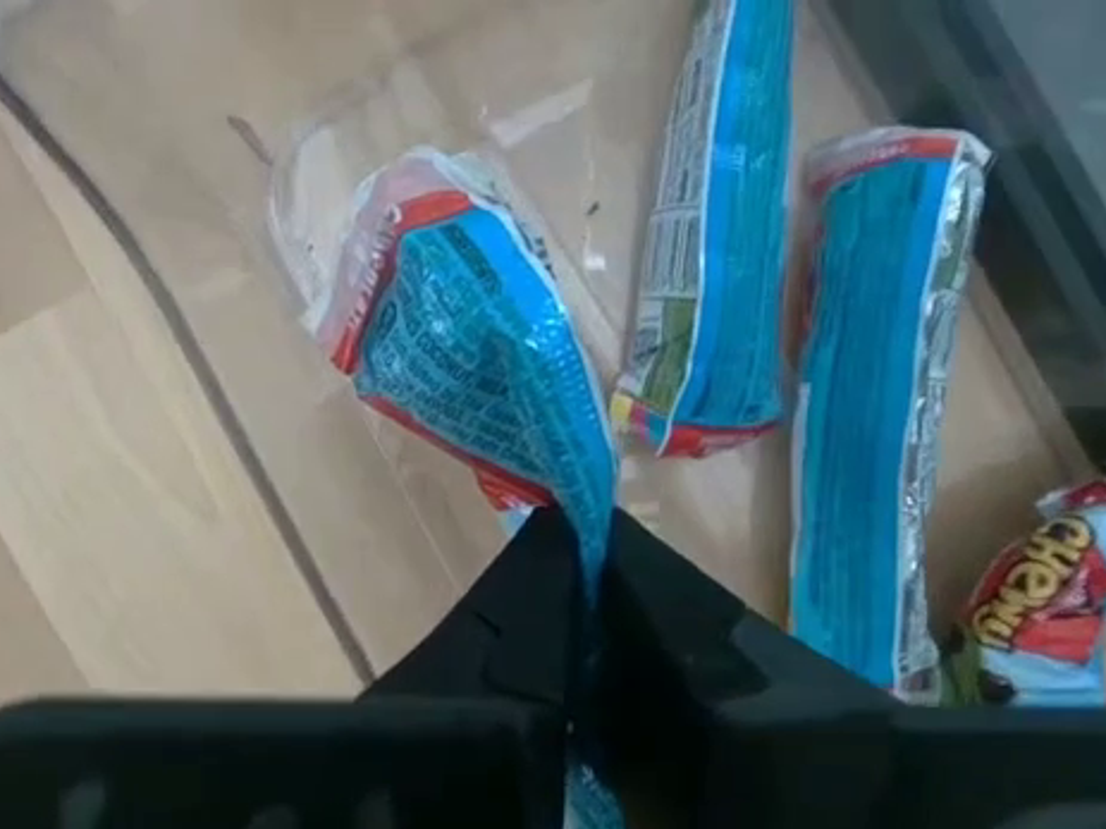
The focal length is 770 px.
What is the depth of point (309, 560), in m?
0.180
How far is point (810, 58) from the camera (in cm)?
19.1
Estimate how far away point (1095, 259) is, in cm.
18.6
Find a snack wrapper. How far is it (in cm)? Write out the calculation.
Location: (701, 383)
Edges: (648, 226), (784, 229)
Span in the image = sqrt((784 - 648)^2 + (229 - 226)^2) = 136 px
Real span ≈ 3.0 cm
Distance from the camera = focal length * real span / span in the image = 770 * 3.0 / 136 = 17.0 cm
